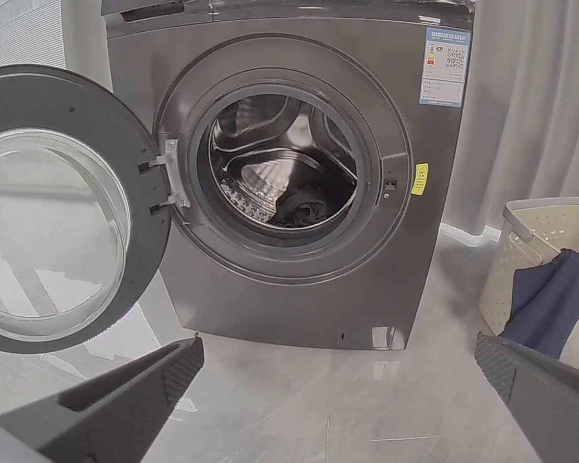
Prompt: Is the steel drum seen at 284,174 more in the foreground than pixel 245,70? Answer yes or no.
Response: No

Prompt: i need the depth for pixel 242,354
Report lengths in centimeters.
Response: Roughly 72.7 cm

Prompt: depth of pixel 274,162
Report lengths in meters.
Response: Roughly 0.777 m

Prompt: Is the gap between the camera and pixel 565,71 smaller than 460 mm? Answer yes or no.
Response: No

